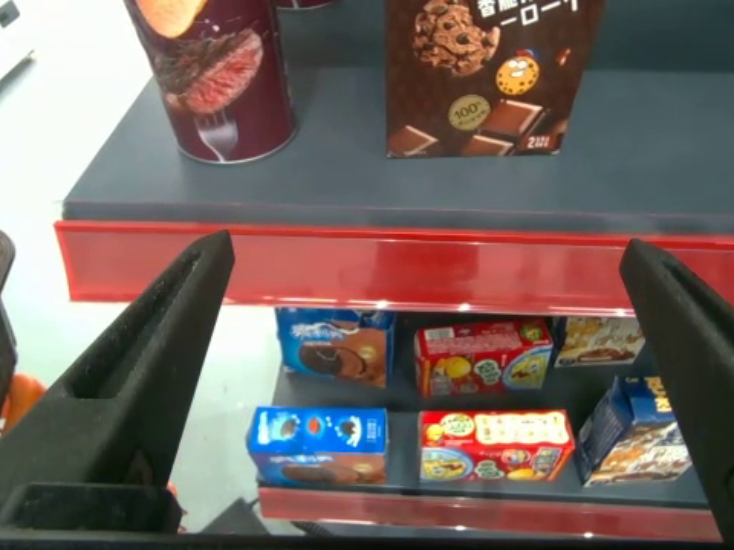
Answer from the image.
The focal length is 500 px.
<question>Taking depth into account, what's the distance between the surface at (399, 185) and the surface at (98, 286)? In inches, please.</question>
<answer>about 6.1 inches</answer>
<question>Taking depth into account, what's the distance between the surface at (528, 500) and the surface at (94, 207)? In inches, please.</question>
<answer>about 19.2 inches</answer>
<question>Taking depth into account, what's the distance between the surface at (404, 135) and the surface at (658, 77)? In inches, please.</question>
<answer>about 6.9 inches</answer>
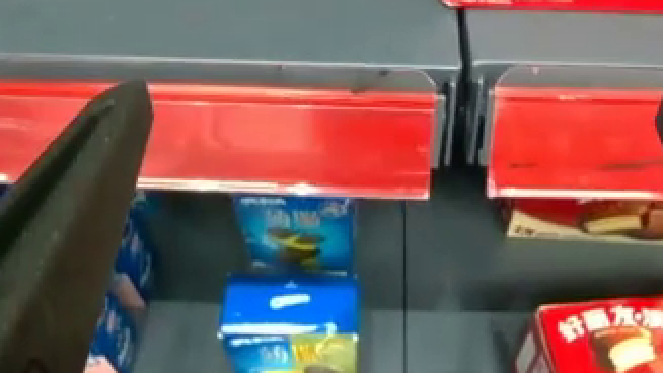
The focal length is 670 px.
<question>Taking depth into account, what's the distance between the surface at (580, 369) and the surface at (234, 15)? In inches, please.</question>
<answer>about 14.8 inches</answer>
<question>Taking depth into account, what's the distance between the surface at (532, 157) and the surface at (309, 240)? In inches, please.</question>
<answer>about 14.8 inches</answer>
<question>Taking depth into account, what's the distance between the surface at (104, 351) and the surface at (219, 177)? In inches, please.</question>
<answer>about 14.3 inches</answer>
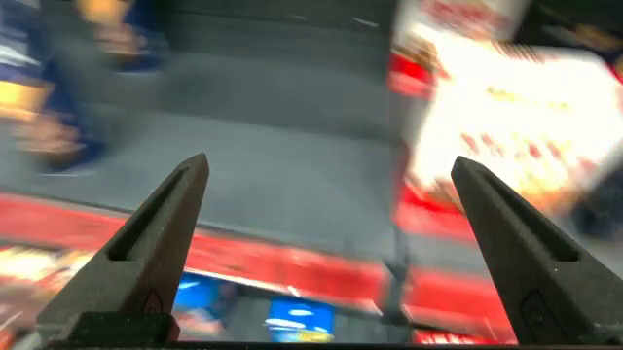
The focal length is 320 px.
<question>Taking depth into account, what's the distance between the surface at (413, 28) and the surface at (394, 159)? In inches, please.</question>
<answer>about 6.7 inches</answer>
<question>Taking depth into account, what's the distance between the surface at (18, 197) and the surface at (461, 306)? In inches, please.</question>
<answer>about 15.9 inches</answer>
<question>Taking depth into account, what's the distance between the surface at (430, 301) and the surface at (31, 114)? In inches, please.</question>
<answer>about 14.7 inches</answer>
